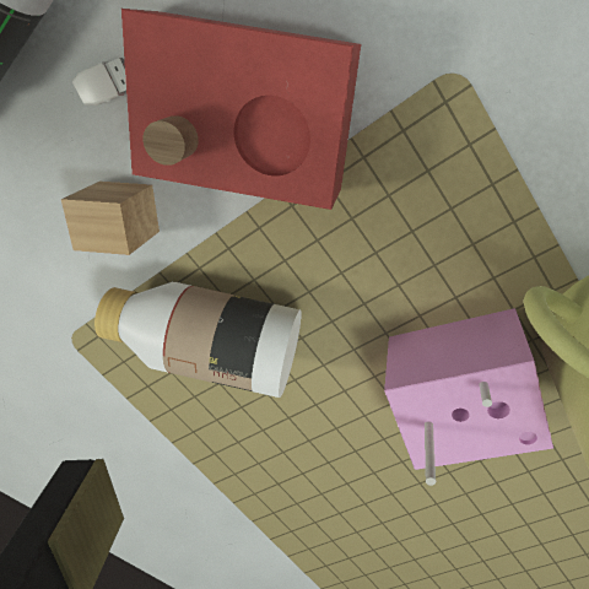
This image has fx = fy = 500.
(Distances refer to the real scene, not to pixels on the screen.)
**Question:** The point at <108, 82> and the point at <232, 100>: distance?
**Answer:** About 8 centimeters.

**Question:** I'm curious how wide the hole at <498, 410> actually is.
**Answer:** About 1 centimeter.

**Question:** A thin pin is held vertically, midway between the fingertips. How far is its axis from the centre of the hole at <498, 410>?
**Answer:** About 10 centimeters.

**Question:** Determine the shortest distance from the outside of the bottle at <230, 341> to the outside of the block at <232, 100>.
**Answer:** About 6 centimeters.

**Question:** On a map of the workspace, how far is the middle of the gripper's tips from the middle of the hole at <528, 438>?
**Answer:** About 13 centimeters.

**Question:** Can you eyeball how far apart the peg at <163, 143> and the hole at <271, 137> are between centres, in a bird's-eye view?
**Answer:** About 4 centimeters.

